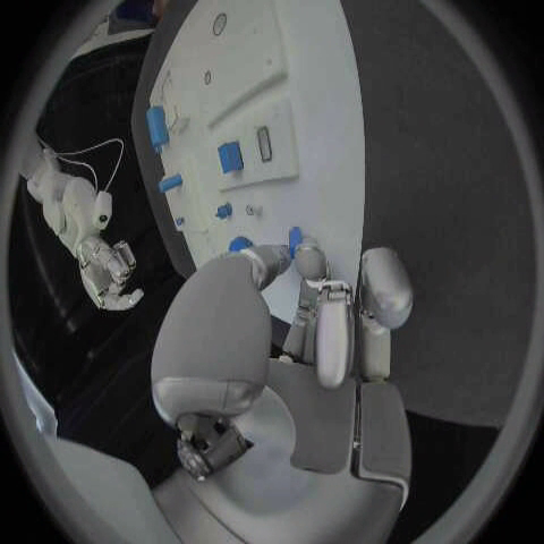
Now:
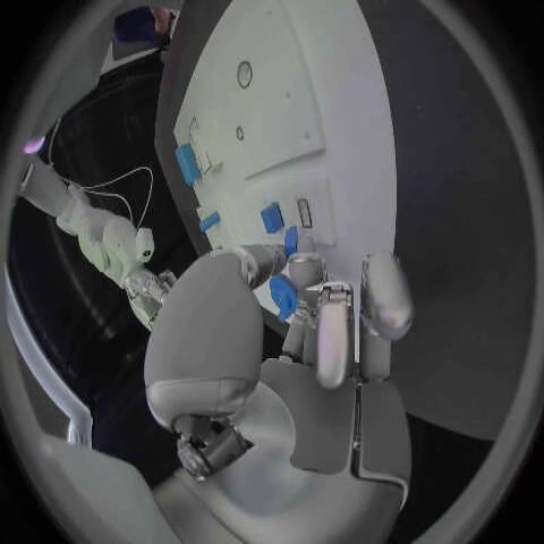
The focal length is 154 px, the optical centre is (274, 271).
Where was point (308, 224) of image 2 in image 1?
[268, 157]
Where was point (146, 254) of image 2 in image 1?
[102, 219]
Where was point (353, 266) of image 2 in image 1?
[320, 204]
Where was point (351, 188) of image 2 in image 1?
[314, 108]
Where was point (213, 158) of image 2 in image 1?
[181, 111]
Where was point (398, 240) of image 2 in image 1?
[370, 161]
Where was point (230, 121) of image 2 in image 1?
[201, 70]
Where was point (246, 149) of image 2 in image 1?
[212, 92]
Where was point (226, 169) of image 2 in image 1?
[192, 122]
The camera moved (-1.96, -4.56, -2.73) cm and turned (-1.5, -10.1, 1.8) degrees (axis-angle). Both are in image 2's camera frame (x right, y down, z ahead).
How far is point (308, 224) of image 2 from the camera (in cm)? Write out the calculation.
Match in image 1: (268, 157)
Lens distortion: too large to triangulate
Depth by eye: about 14.1 cm
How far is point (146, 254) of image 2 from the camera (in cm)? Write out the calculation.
Match in image 1: (102, 219)
Lens distortion: too large to triangulate
Depth by eye: about 25.1 cm
